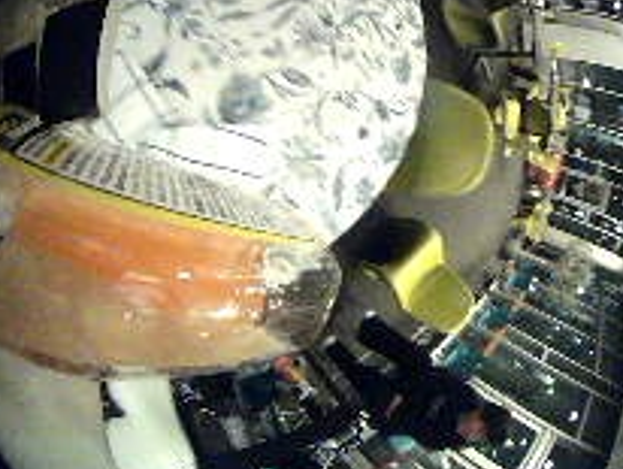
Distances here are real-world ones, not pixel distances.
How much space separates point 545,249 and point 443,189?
5.507 meters

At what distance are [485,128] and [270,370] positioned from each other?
1.577 meters

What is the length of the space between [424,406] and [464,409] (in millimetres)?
230

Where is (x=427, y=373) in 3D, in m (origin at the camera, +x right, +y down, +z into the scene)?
(0.685, 0.871, 1.149)

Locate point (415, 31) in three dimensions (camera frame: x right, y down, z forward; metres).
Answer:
(0.235, -0.494, 0.387)

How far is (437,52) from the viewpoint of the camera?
1376mm

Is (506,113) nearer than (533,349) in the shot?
Yes

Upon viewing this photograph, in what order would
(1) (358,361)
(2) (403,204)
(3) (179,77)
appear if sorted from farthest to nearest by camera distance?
1. (2) (403,204)
2. (1) (358,361)
3. (3) (179,77)

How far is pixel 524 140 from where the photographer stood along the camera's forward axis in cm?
174.6

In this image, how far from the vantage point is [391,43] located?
37.8 cm

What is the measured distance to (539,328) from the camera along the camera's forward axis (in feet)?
7.941

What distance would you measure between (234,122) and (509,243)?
17.404 ft

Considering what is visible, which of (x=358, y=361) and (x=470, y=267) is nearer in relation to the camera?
(x=358, y=361)

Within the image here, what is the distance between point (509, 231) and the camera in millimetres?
3591

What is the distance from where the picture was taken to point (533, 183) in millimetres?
3226

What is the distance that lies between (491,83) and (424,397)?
3262mm

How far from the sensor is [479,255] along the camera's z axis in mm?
3090

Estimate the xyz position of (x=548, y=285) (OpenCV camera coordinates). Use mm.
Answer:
(4461, 1066, 2823)

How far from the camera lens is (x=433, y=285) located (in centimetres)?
167.0

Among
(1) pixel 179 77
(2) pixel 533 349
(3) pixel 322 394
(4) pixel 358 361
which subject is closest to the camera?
(1) pixel 179 77

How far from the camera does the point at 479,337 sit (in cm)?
271.7

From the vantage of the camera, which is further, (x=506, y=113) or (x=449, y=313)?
(x=506, y=113)

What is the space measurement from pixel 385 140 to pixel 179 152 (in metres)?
0.411
